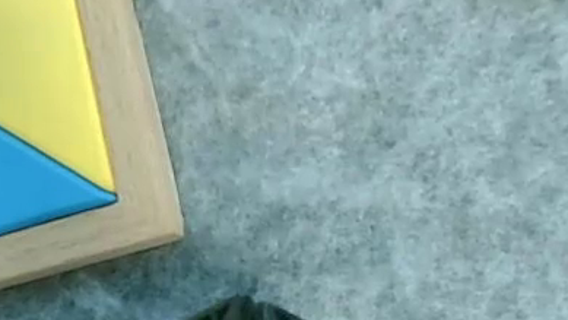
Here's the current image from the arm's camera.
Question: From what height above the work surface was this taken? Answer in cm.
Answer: 13 centimetres

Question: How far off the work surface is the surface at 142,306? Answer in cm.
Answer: 0 centimetres

